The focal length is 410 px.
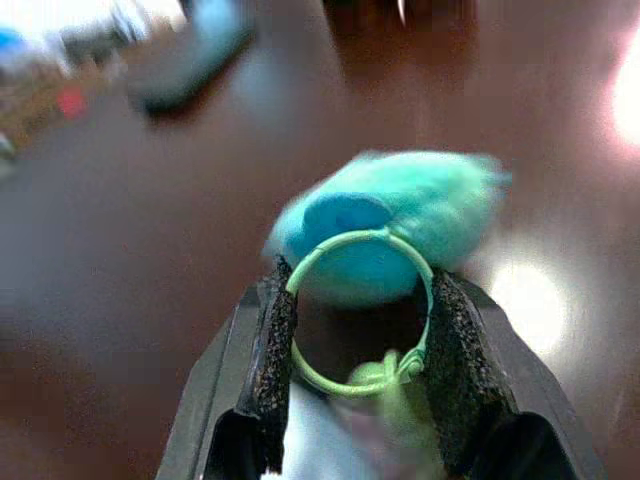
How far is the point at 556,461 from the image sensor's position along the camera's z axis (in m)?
0.062

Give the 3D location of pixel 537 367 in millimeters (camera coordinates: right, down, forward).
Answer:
(39, 23, 72)

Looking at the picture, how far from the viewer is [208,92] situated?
1.089ft

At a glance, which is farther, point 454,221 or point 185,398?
point 454,221

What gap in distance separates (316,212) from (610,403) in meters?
0.088

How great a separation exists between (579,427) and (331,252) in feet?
0.203

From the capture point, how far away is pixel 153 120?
0.332 meters

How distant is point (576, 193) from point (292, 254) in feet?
0.356

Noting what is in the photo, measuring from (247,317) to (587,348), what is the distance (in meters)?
0.094

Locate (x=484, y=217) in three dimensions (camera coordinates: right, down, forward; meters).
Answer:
(0.045, -0.005, 0.112)

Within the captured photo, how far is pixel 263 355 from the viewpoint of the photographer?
3.01 inches

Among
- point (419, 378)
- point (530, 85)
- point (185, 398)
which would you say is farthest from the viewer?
point (530, 85)

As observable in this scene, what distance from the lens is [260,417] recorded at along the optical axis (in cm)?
6.8

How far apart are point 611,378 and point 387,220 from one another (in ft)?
0.233

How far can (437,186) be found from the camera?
10.9 centimetres

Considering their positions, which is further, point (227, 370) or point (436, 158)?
point (436, 158)

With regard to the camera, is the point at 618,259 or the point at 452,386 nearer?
the point at 452,386

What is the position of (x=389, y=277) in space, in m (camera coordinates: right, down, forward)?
(0.018, 0.011, 0.106)

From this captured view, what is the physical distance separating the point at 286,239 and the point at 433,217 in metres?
0.040

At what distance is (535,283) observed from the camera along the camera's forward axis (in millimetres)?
129

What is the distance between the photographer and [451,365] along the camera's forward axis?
80 mm

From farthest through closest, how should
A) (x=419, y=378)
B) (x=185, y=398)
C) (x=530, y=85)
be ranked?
(x=530, y=85)
(x=419, y=378)
(x=185, y=398)

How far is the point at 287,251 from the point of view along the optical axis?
113 millimetres
